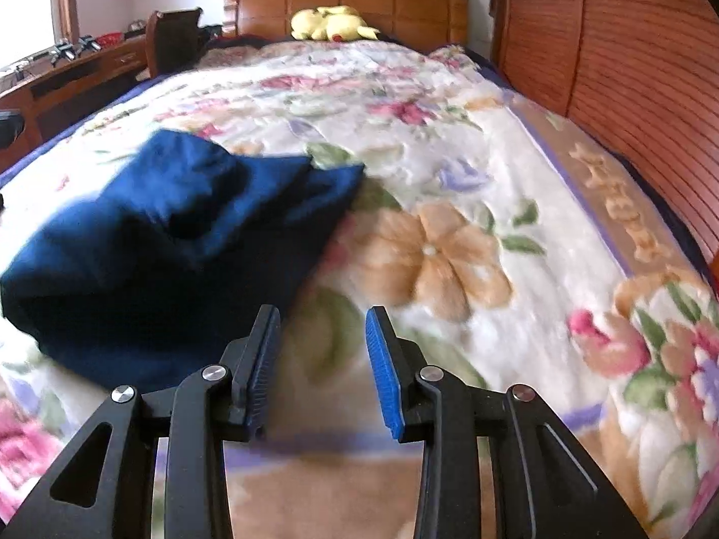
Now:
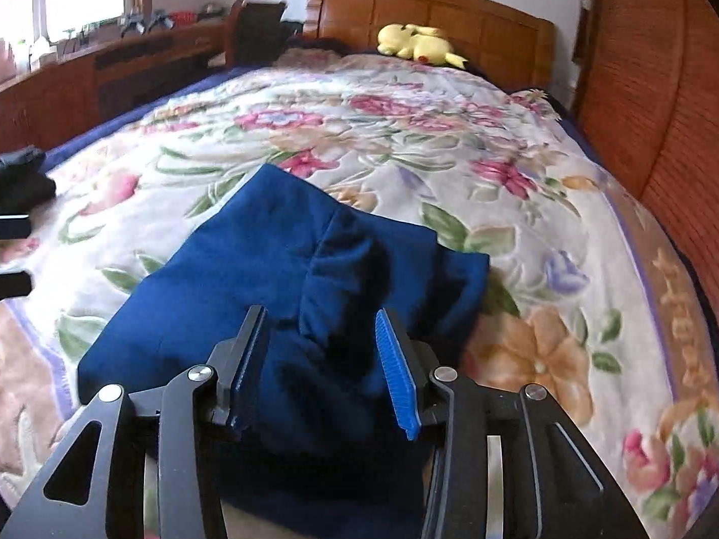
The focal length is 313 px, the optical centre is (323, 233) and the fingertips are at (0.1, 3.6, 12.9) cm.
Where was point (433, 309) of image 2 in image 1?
[284, 201]
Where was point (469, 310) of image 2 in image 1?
[330, 203]
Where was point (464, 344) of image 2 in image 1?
[332, 236]
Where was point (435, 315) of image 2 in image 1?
[285, 206]
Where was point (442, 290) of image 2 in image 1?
[299, 189]
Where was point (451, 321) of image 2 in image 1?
[308, 212]
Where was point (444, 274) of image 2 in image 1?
[306, 180]
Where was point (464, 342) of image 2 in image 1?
[332, 234]
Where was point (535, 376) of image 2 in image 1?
[424, 259]
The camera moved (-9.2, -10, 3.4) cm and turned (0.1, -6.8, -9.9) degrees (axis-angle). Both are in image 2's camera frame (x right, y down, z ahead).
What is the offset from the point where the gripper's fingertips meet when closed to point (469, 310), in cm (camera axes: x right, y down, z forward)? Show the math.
Same point in image 1: (330, 203)
Lens distortion: too large to triangulate
Depth: about 27.0 cm
Right of the camera: about 14.0 cm
Down from the camera: about 7.4 cm
Offset = (right, down, depth) - fingertips = (14.0, 7.4, 27.0) - (0.1, 3.6, 12.9) = (13.9, 3.8, 14.1) cm
Between the fingers? no
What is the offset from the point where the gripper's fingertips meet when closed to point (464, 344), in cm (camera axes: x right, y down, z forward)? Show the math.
Same point in image 1: (332, 236)
Lens distortion: too large to triangulate
Depth: about 26.1 cm
Right of the camera: about 13.4 cm
Down from the camera: about 10.5 cm
Offset = (right, down, depth) - fingertips = (13.4, 10.5, 26.1) - (0.1, 3.6, 12.9) = (13.3, 6.9, 13.2) cm
Between the fingers? no
